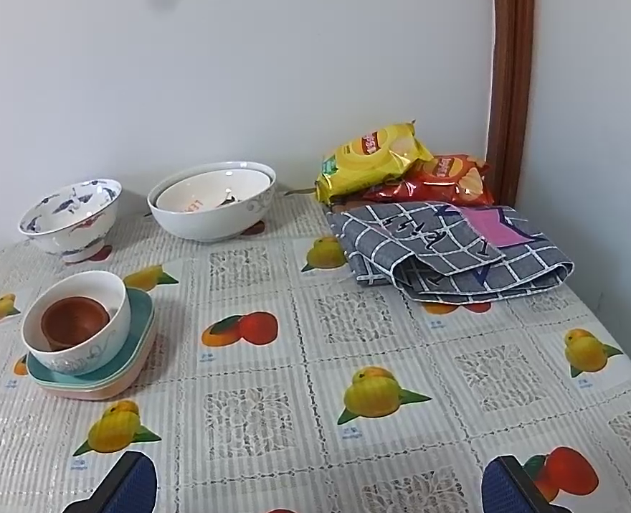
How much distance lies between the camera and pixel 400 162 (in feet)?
2.069

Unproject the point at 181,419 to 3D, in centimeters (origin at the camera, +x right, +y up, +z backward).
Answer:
(-12.2, -14.4, -36.7)

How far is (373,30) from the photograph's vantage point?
0.678 metres

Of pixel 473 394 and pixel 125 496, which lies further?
pixel 473 394

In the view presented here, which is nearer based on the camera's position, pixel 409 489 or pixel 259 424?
pixel 409 489

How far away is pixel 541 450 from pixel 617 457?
0.079 m

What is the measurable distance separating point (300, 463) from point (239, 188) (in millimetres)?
495

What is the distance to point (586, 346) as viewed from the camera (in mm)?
415

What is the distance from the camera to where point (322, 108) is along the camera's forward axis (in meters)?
0.734

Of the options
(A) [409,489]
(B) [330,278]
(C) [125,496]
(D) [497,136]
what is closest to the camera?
(C) [125,496]

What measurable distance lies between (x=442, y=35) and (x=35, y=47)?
0.684 meters

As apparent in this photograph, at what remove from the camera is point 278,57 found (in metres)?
0.678

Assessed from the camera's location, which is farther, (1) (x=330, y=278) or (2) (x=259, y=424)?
(1) (x=330, y=278)

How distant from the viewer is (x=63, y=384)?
0.363 meters

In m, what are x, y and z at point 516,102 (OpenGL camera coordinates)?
(0.362, 0.297, -0.724)

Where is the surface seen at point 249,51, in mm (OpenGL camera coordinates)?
(-105, 339, -664)

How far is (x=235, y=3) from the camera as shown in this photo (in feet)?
2.028

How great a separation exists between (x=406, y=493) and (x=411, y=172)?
1.622ft

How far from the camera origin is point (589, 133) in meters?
0.570

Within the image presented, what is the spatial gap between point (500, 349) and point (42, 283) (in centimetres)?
62.7

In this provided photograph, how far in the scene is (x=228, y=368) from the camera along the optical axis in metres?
0.418

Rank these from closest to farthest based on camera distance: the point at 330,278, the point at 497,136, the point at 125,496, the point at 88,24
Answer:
the point at 125,496, the point at 330,278, the point at 88,24, the point at 497,136

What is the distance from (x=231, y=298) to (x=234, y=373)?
12.1cm
